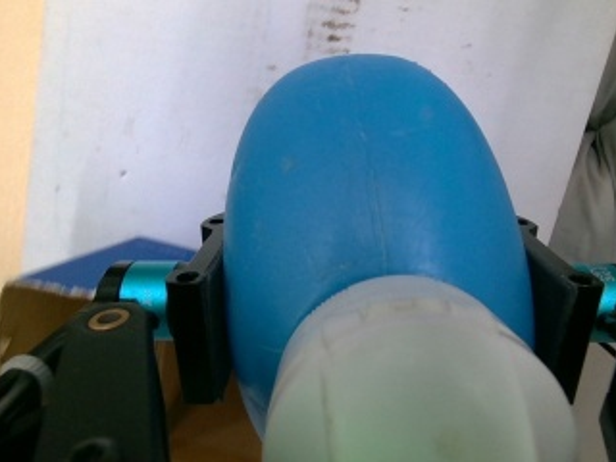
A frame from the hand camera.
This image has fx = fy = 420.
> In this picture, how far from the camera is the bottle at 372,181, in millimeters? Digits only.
81
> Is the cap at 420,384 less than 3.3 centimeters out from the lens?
no
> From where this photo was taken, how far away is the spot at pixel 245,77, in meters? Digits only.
0.382
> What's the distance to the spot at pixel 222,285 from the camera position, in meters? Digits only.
0.090
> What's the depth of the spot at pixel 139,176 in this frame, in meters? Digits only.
0.406
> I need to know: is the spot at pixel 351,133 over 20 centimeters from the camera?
no
